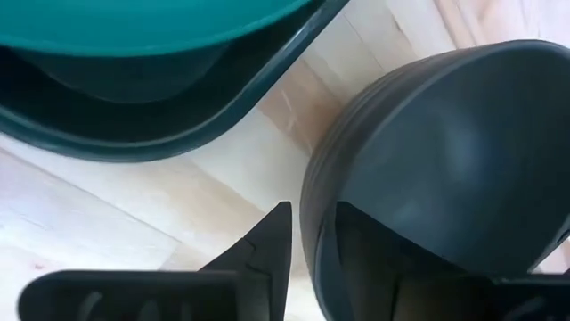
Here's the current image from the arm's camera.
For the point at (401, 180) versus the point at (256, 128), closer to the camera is the point at (256, 128).
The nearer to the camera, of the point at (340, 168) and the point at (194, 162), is the point at (340, 168).
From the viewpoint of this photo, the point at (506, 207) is 177mm away.
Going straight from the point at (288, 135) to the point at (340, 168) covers 66mm.
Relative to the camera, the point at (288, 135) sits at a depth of 168mm.
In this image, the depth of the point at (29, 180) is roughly 135mm.
